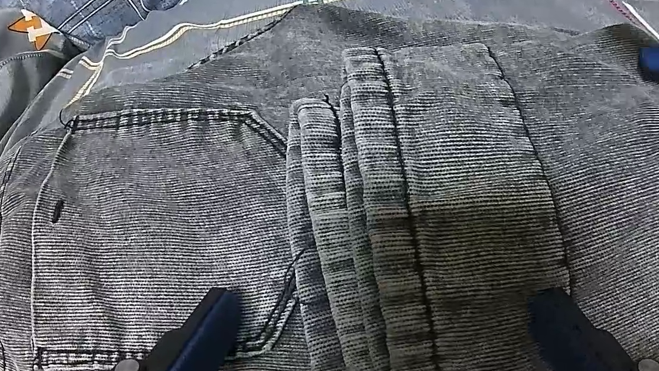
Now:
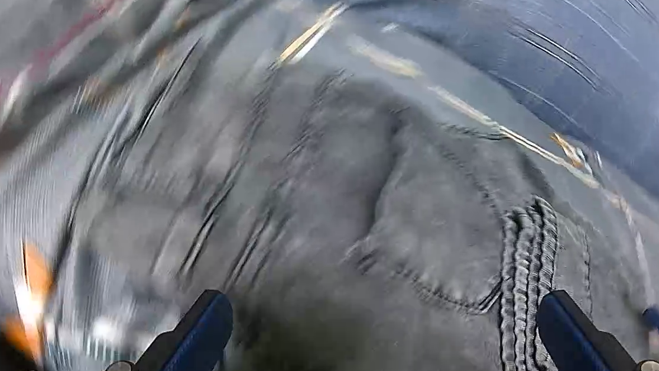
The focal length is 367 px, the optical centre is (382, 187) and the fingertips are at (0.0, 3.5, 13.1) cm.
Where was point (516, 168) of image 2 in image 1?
[314, 38]
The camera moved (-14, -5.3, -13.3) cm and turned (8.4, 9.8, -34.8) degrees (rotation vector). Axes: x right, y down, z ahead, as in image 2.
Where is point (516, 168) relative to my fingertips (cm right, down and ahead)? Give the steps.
In image 1: (314, 38)
Lens distortion: small
With the camera's turn undone = (314, 38) rotated by (-8.4, -9.8, 34.8) degrees = (337, 62)
Disparity in x = 337 - 516 = -179 px
Pixels from centre = 337 - 382 = -45 px
Depth = (focal length * move right - pixels from centre * move ahead) / disparity = (367 * (-14) - (-45) * (-13.3)) / (-179) = (-5138 - 598.5) / (-179) = -5736.5 / (-179) = 32.0 cm
Right of the camera ~ 12.3 cm
Down from the camera ~ -1.8 cm
From the fingertips = (right, down, depth) - fingertips = (12.3, -1.8, 32.0) - (0.0, 3.5, 13.1) = (12.3, -5.3, 18.9) cm
If I closed now, would that point be between the fingertips? no
